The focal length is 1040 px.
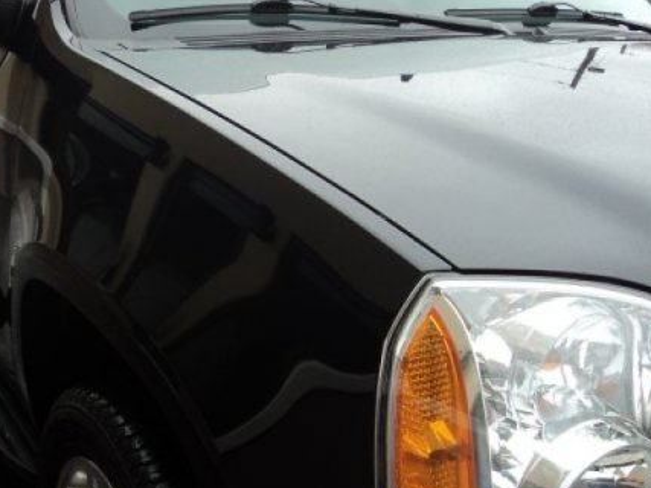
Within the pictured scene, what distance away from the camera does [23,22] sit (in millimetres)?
2167

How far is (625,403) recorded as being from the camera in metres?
1.16

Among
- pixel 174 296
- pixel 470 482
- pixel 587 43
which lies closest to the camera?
pixel 470 482

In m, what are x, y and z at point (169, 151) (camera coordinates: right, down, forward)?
(-0.24, -0.14, 1.58)

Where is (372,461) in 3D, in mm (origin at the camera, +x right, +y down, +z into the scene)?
(54, 248, 1185)

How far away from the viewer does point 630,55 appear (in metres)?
2.31

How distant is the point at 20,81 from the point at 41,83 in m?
0.12

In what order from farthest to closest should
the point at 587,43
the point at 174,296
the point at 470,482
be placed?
the point at 587,43 > the point at 174,296 > the point at 470,482

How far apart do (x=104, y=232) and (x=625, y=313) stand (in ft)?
2.84

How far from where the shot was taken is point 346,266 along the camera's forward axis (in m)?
1.24

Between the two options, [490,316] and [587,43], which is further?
[587,43]

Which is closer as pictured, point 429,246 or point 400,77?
point 429,246

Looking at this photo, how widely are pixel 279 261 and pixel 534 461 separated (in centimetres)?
40

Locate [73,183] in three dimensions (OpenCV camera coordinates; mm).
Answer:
(-444, -107, 1818)

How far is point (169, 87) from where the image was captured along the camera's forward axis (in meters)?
1.73

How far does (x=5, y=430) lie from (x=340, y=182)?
53.3 inches

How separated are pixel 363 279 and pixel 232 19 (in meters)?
1.21

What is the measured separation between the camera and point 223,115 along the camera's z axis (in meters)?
1.60

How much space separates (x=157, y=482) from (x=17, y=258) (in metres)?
0.69

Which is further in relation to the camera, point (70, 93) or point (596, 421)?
point (70, 93)

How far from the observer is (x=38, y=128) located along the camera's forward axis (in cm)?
200

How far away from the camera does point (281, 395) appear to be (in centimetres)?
128

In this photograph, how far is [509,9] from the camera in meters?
2.64
